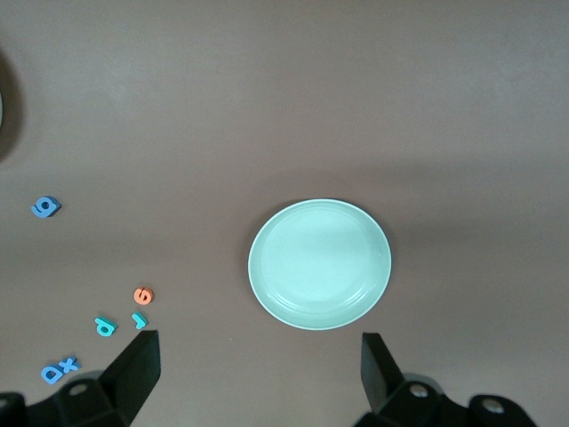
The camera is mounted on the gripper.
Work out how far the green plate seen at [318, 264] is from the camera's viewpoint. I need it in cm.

About 50 centimetres from the camera.

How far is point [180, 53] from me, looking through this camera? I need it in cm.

About 43 centimetres.

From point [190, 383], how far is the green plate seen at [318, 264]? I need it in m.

Looks like 0.30 metres.

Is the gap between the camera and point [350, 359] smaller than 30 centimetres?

Nope.

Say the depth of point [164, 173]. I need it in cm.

About 47 centimetres from the camera.

